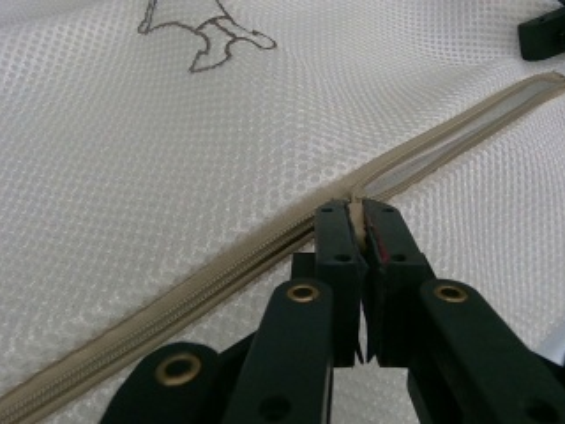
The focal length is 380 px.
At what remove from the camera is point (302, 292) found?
74 millimetres

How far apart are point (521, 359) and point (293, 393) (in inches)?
1.34

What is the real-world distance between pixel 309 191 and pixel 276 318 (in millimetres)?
84

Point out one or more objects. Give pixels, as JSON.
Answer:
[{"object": "zipper", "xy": [456, 124]}]

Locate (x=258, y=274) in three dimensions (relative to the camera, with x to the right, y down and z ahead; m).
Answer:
(-0.007, 0.020, 0.122)

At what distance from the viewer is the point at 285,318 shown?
0.067 m

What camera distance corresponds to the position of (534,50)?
0.689ft

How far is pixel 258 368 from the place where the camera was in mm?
58

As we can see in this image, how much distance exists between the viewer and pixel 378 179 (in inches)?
6.31

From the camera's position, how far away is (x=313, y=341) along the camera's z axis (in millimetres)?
62

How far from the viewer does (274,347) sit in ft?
0.202

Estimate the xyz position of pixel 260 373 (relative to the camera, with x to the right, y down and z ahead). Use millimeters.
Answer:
(-3, 24, 57)

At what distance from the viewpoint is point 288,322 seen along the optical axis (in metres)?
0.066
